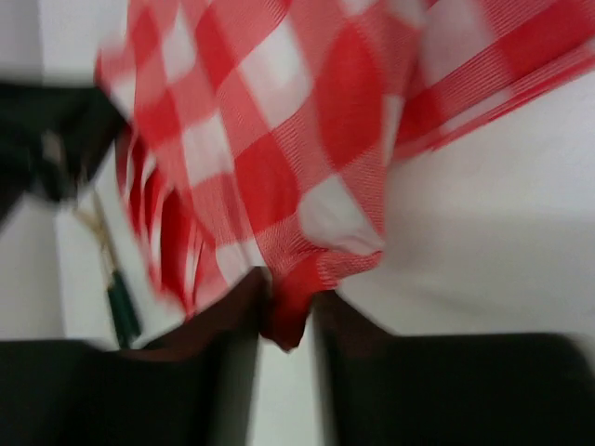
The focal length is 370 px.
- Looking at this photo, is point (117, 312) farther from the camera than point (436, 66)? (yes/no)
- yes
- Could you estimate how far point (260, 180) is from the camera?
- 17.4 cm
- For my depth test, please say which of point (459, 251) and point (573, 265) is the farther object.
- point (459, 251)
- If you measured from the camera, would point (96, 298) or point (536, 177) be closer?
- point (536, 177)
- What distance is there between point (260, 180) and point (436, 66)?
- 9.2 cm
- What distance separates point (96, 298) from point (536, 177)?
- 50.0 cm
